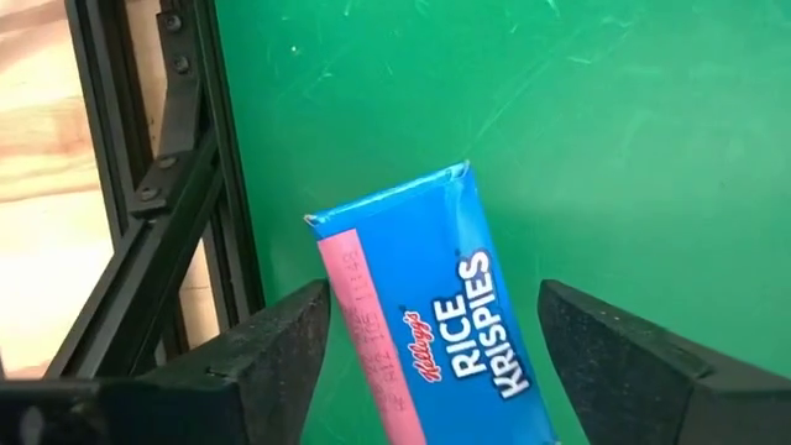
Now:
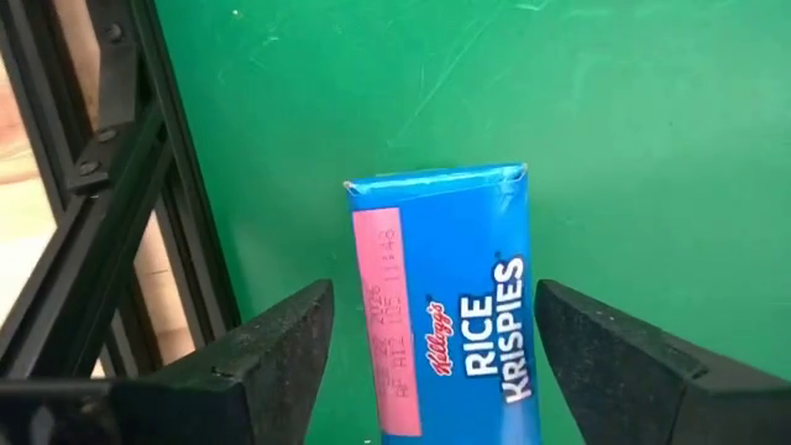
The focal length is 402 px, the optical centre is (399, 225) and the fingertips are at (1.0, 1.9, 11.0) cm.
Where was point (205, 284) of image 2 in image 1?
[241, 303]
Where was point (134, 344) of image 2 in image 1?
[170, 353]
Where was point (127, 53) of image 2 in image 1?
[192, 85]
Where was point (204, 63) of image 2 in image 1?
[260, 94]
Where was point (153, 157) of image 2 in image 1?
[206, 183]
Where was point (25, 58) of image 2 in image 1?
[100, 82]
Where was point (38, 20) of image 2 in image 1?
[115, 46]
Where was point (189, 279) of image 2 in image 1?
[227, 298]
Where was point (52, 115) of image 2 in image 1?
[119, 139]
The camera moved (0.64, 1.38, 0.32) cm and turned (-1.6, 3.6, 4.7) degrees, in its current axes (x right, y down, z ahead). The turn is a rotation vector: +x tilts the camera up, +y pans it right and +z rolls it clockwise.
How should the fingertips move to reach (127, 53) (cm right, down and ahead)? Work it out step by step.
Match in image 1: (192, 85)
Lens distortion: small
Without the rotation = (192, 85) rotated by (1.6, -3.6, -4.7) degrees = (145, 86)
Shift in y = 86 - 53 = 33 px
Pixels from centre = 86 - 225 = -139 px
Depth = (focal length · move down - pixels from centre · move ahead) / shift = (402 · 1.38 - (-139) · 0.32) / 33 = (554.76 - (-44.48)) / 33 = 599.24 / 33 = 18.2 cm
Right of the camera ≈ -12.5 cm
Down from the camera ≈ -7.9 cm
Offset = (right, down, depth) - fingertips = (-12.5, -7.9, 18.2) - (1.0, 1.9, 11.0) = (-13.5, -9.8, 7.2) cm
Is that point where the fingertips would close? no
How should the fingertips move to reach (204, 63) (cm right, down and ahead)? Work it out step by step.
Match in image 1: (260, 94)
Lens distortion: small
Without the rotation = (260, 94) rotated by (1.6, -3.6, -4.7) degrees = (218, 91)
Shift in y = 91 - 63 = 28 px
Pixels from centre = 91 - 225 = -134 px
Depth = (focal length · move down - pixels from centre · move ahead) / shift = (402 · 1.38 - (-134) · 0.32) / 28 = (554.76 - (-42.88)) / 28 = 597.64 / 28 = 21.3 cm
Right of the camera = (x - centre x) · depth / focal length = (204 - 399) · 21.3 / 402 = -10.3 cm
Down from the camera = (y - centre y) · depth / focal length = (63 - 225) · 21.3 / 402 = -8.6 cm
Offset = (right, down, depth) - fingertips = (-10.3, -8.6, 21.3) - (1.0, 1.9, 11.0) = (-11.3, -10.5, 10.3) cm
Is that point where the fingertips would close? no
